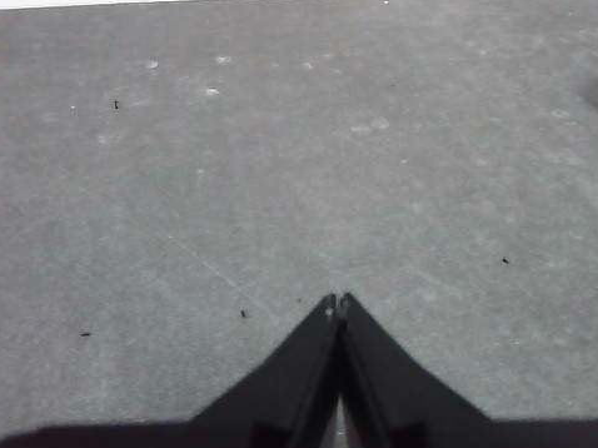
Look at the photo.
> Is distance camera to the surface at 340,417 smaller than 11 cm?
no
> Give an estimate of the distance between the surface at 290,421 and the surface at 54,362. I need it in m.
0.218 m
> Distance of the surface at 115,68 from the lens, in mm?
531 mm
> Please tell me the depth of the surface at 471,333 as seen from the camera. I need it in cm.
27.2 cm
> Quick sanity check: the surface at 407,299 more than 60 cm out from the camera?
no
